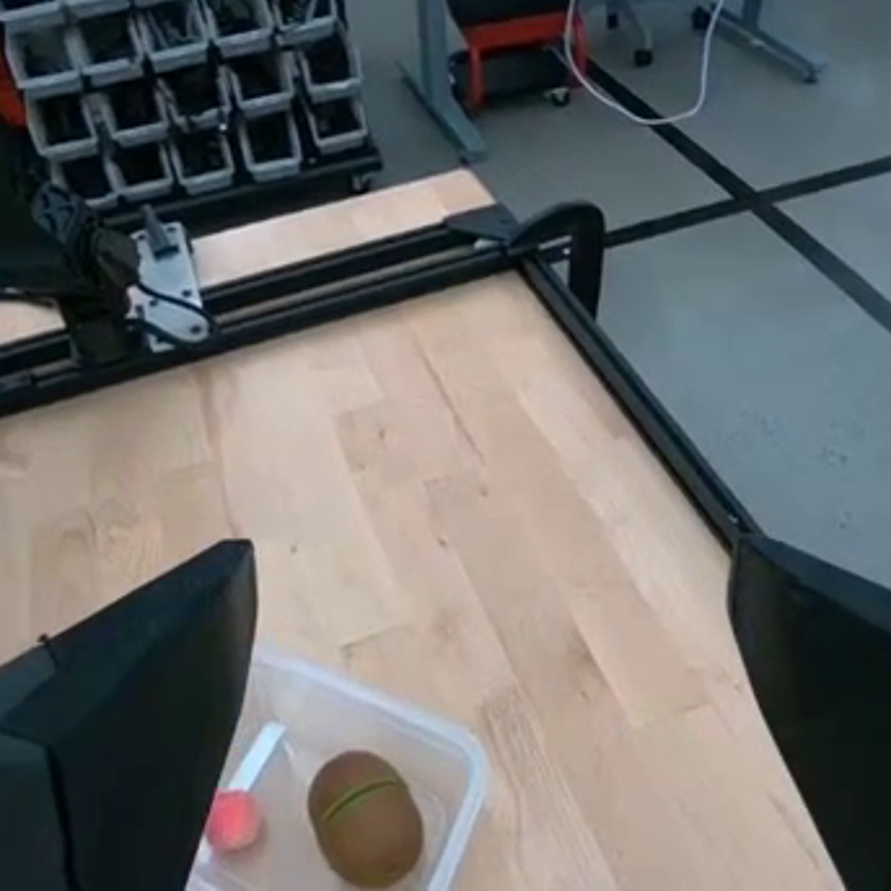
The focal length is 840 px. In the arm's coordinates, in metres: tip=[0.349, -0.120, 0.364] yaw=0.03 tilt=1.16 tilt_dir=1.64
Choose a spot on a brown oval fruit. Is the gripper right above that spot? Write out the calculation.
Brown oval fruit: at (363, 812)
Going straight down, the gripper lands: below the image
Error right in the image ≈ -0.067 m
Error up in the image ≈ 0.096 m
Image right, in the arm's axes = (cos(yaw), sin(yaw)) = (cos(0.03), sin(0.03)) = (1.000, 0.030)
Image up, in the arm's axes = (-sin(yaw), cos(yaw)) = (-0.030, 1.000)
Move = error right × image right + error up × image up = -0.067 × (1.000, 0.030) + 0.096 × (-0.030, 1.000) = (-0.070, 0.094) m
New position = tip + move = (0.349, -0.120) + (-0.070, 0.094) = (0.279, -0.026) m
Length of the move = √((-0.070)² + 0.094²) = 0.117 m
Lined up (within 0.02 m)? 0.117 ≥ 0.02, so no
